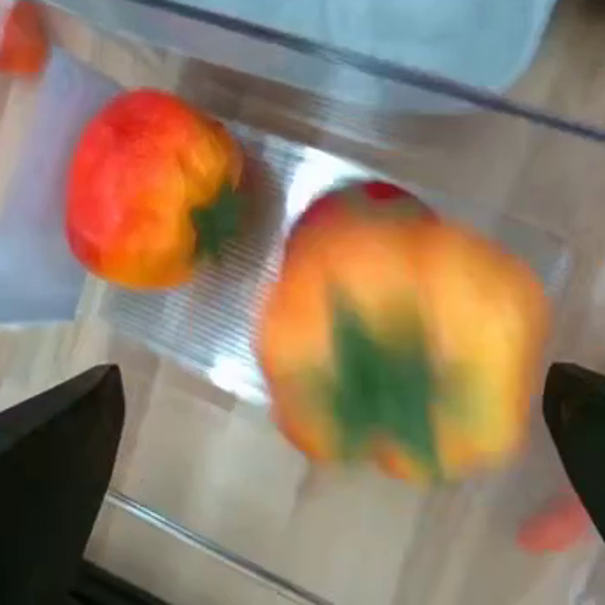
> Supposing the image were spun a quarter turn twice, would the orange-yellow tomato at pixel (407, 313) lie to the right or left of the orange-red tomato at pixel (155, 195)?
left
> If a robot that mixes up left and right were told to grab the one on the left in this view, which of the orange-yellow tomato at pixel (407, 313) or the orange-red tomato at pixel (155, 195) would it grab?
the orange-yellow tomato
> Would it be incorrect to say the orange-yellow tomato at pixel (407, 313) sits farther from the lens than the orange-red tomato at pixel (155, 195)?
yes
> If a scanner read this picture from top to bottom, which of the orange-yellow tomato at pixel (407, 313) or the orange-red tomato at pixel (155, 195) would get scanned first?
the orange-red tomato
